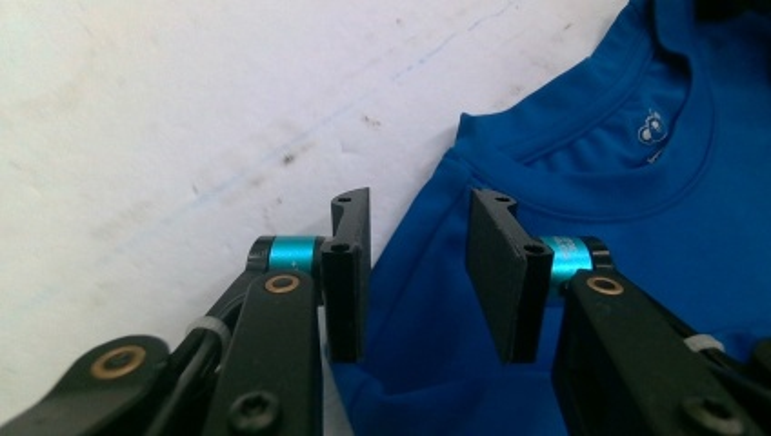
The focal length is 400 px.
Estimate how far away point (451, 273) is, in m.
0.11
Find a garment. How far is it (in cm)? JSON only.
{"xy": [628, 153], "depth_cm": 14.3}
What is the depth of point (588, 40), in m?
0.18
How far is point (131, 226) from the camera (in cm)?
11.2
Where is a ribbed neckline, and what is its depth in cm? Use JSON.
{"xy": [622, 195], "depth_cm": 13.4}
